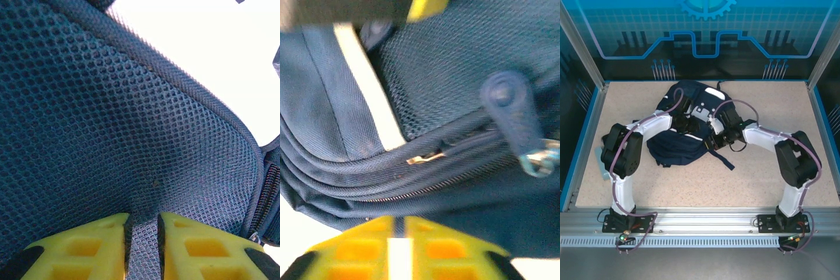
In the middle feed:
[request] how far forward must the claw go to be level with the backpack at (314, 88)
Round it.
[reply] About 5 cm
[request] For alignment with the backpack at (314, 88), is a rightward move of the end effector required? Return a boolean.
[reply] False
